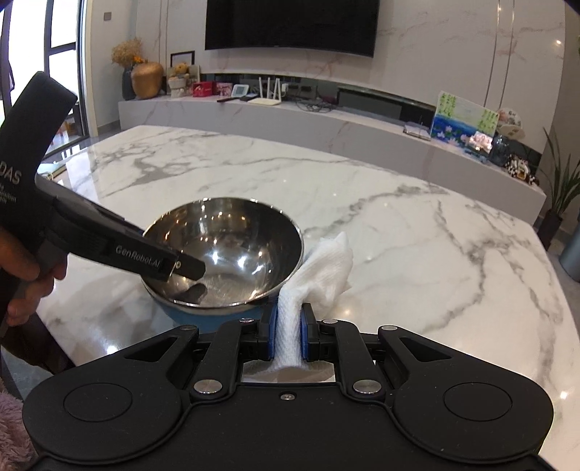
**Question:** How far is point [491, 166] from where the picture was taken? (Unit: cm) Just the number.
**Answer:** 108.7

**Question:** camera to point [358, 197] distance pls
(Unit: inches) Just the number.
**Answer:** 16.4

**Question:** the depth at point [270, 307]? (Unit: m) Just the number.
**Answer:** 0.119

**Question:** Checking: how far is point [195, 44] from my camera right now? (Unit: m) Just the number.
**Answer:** 1.604

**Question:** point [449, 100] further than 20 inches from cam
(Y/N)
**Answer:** Y

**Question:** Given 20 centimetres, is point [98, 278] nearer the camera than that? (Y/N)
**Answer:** N

